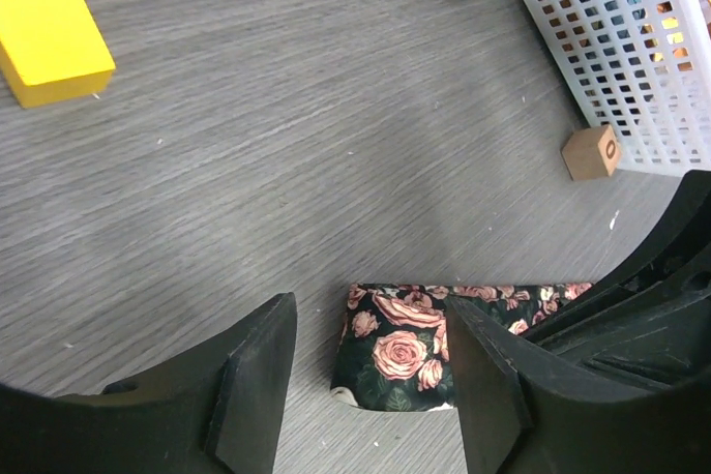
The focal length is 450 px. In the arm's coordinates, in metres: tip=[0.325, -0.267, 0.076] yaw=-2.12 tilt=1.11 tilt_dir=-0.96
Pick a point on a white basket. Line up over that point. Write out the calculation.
White basket: at (630, 47)
Going straight down, the gripper lands at: (282, 301)
Gap right in the image ~ 0.204 m
Gap up in the image ~ 0.160 m
Image right, in the arm's axes = (cos(yaw), sin(yaw)) = (cos(-2.12), sin(-2.12)) = (-0.522, -0.853)
Image up, in the arm's axes = (-sin(yaw), cos(yaw)) = (0.853, -0.522)
Move = gap right * image right + gap up * image up = 0.204 * (-0.522, -0.853) + 0.160 * (0.853, -0.522) = (0.030, -0.258) m
Target = tip + move = (0.325, -0.267) + (0.030, -0.258) = (0.355, -0.525) m
Distance to move = sqrt(0.030**2 + (-0.258)**2) = 0.260 m
Lined up before the move (within 0.02 m)? 0.260 >= 0.02, so no
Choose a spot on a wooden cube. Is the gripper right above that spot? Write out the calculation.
Wooden cube: at (591, 150)
Going straight down, the gripper lands at: (282, 301)
Gap right in the image ~ 0.237 m
Gap up in the image ~ 0.110 m
Image right, in the arm's axes = (cos(yaw), sin(yaw)) = (cos(-2.12), sin(-2.12)) = (-0.522, -0.853)
Image up, in the arm's axes = (-sin(yaw), cos(yaw)) = (0.853, -0.522)
Move = gap right * image right + gap up * image up = 0.237 * (-0.522, -0.853) + 0.110 * (0.853, -0.522) = (-0.030, -0.260) m
Target = tip + move = (0.325, -0.267) + (-0.030, -0.260) = (0.295, -0.527) m
Distance to move = sqrt((-0.030)**2 + (-0.260)**2) = 0.262 m
Lined up (within 0.02 m)? 0.262 >= 0.02, so no
